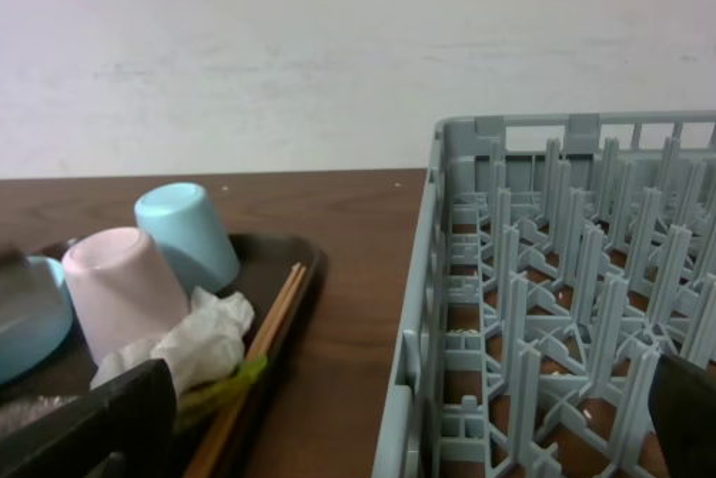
(1) Given the pale pink cup at (129, 298) and the black tray at (268, 253), which one is closer to the end-effector's fingertips?
Options: the black tray | the pale pink cup
Solution: the pale pink cup
(2) Okay, so there's the black tray at (268, 253). Is the light-blue bowl at (2, 353) farther from the camera than that, or closer?
Options: farther | closer
Solution: closer
(3) The light-blue bowl at (2, 353) stays put; if you carried the black tray at (268, 253) there, would you move it right or left across the image?
Options: right | left
Solution: left
(4) If the light-blue cup at (177, 216) were picked up and set down at the light-blue bowl at (2, 353), which way would it have moved across the image: left or right?
Options: left | right
Solution: left
(5) Should the light-blue cup at (177, 216) go down or up in the frame in order to reach the light-blue bowl at (2, 353)?
Options: up | down
Solution: down
(6) If the gripper moves 7 in forward, will its fingertips undershoot the light-blue cup at (177, 216)?
Options: No | Yes
Solution: Yes
